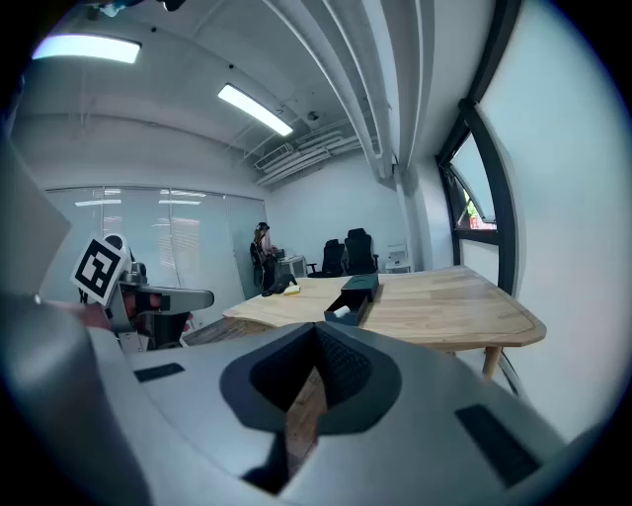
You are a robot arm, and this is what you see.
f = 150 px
Query: Can you tell if the box seen at column 357, row 284 is closer to the camera than the spot at pixel column 285, row 261? Return a boolean.
Result: true
Query: Quick one: the spot at pixel column 268, row 205 or the spot at pixel column 402, row 135, which is farther out from the camera?
Result: spot at pixel column 268, row 205
Query: How far off is the spot at pixel column 224, row 130 from whoever took this picture, in m?
Result: 2.13
Query: Compute the depth of the spot at pixel column 421, row 149 in camera coordinates. In m, please.
Result: 1.16
Query: If you stretched a string from the spot at pixel column 285, row 261 straight to the box seen at column 357, row 284, how long would it be, in m?
Result: 2.49
